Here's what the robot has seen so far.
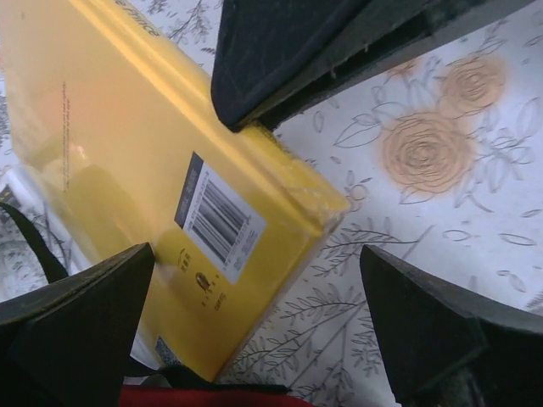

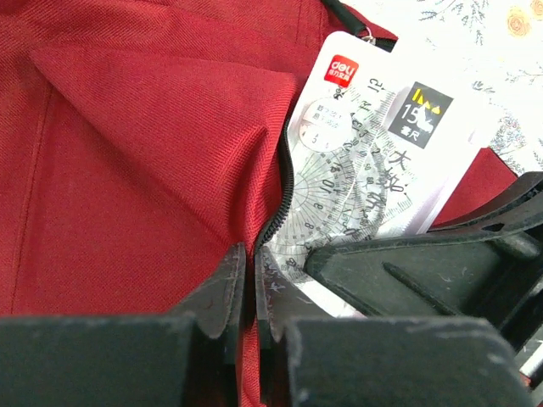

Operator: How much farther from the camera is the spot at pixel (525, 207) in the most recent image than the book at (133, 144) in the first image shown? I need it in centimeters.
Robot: 3.2 cm
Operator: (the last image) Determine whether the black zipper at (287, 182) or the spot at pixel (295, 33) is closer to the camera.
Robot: the black zipper at (287, 182)
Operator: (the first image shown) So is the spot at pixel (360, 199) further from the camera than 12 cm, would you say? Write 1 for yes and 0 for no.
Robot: 1
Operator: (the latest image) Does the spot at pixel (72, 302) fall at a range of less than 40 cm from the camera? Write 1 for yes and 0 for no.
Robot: 1
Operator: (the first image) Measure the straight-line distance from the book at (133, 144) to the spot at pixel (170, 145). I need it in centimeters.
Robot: 2.2 cm
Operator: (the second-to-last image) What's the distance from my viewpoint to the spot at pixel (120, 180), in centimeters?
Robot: 14.1 cm
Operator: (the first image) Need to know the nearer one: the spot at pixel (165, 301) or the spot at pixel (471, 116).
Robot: the spot at pixel (165, 301)
